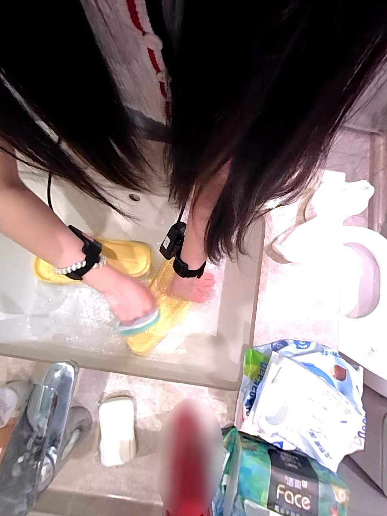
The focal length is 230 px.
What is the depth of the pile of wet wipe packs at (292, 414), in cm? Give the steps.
Edge pixels: (321, 344), (322, 466)
Physical size ~ 16.8 cm
Apparent size = sqrt((322 - 321)**2 + (466 - 344)**2) = 122 px
Depth = focal length * physical size / apparent size = 230 * 16.8 / 122 = 31.7 cm
